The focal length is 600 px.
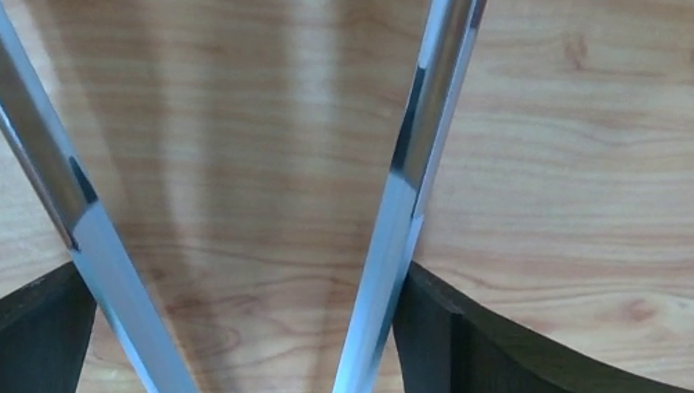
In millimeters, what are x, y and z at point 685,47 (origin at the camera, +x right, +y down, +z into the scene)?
(76, -34, 147)

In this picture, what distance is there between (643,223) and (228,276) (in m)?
0.11

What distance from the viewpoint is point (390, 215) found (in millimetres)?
148

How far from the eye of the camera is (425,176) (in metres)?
0.14

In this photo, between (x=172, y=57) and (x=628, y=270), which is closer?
(x=172, y=57)

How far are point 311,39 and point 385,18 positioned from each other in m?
0.02

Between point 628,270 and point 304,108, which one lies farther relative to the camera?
point 628,270

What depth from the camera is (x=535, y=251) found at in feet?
0.55

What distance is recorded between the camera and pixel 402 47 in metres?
0.13

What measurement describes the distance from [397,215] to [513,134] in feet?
0.11

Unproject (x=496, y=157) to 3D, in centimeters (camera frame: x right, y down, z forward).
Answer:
(3.6, -1.0, 15.1)

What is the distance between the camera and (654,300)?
0.18m

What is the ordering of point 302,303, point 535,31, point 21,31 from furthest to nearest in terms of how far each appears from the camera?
point 302,303, point 535,31, point 21,31

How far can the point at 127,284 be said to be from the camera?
13.1cm

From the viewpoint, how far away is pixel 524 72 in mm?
142

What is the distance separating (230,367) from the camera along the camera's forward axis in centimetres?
16.6

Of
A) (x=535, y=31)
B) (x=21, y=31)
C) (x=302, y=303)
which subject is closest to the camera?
(x=21, y=31)

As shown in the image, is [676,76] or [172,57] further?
[676,76]

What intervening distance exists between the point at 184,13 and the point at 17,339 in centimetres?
7.2

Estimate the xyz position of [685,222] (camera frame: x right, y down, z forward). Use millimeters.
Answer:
(89, 7, 171)

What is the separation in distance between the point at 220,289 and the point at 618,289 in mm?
111

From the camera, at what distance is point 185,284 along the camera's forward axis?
0.15 meters

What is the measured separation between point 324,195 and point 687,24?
0.09 metres
